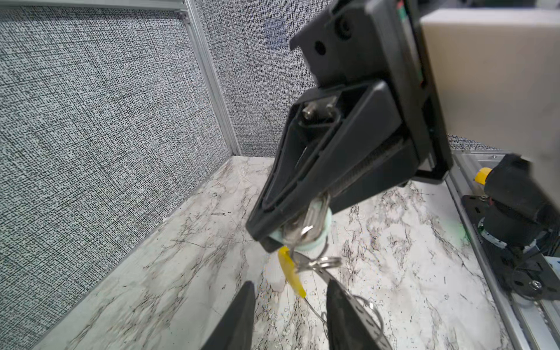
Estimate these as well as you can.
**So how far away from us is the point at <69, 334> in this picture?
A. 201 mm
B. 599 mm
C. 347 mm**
C

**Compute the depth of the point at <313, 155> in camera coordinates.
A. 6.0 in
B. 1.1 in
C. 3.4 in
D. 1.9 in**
C

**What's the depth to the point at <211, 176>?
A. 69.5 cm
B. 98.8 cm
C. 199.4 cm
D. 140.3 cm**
A

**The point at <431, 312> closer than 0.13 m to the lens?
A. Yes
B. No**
B

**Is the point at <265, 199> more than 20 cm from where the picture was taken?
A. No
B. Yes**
A

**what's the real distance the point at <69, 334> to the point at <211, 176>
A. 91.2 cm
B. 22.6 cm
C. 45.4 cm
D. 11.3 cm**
C

